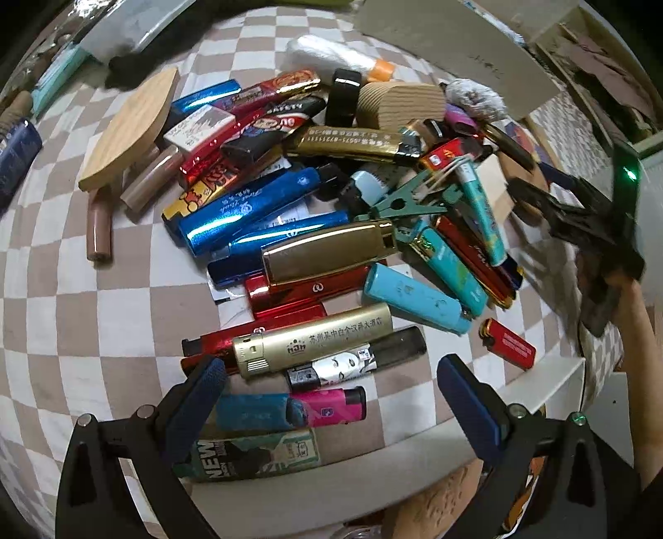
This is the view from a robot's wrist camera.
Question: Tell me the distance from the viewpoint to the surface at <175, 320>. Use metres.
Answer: 0.115 m

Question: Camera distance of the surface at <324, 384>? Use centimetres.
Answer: 11.9 cm

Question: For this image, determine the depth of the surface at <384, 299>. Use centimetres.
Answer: 13.4 cm

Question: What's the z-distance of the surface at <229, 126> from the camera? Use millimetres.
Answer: 122 mm

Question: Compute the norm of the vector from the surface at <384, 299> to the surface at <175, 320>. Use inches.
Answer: 4.4 in

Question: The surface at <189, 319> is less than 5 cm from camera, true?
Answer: no

